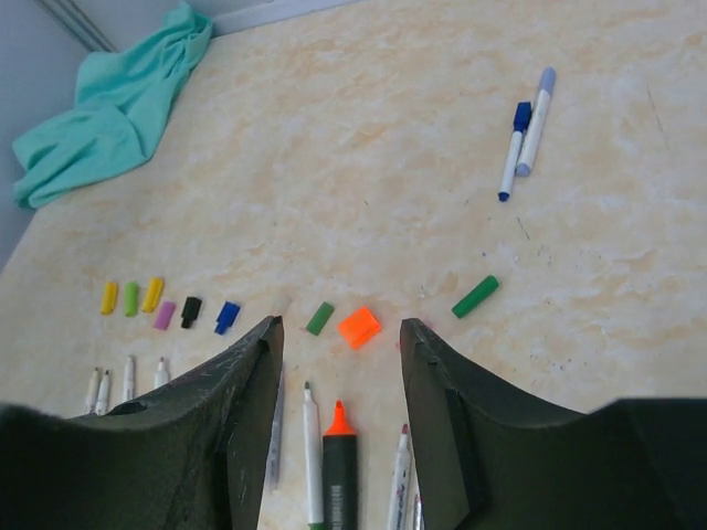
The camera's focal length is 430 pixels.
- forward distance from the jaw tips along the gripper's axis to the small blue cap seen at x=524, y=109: 29.0 centimetres.
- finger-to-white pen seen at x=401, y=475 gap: 21.0 centimetres.
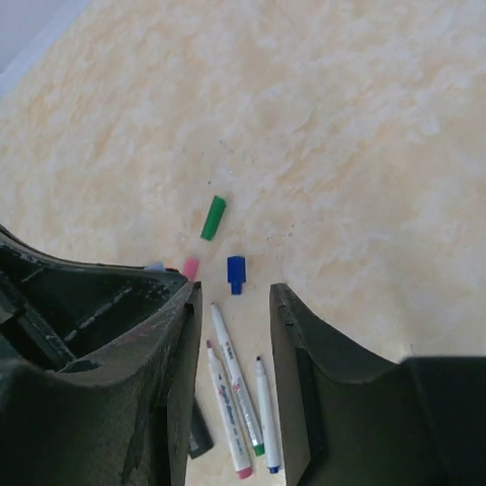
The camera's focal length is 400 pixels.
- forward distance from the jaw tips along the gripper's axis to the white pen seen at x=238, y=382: 4.4 centimetres.
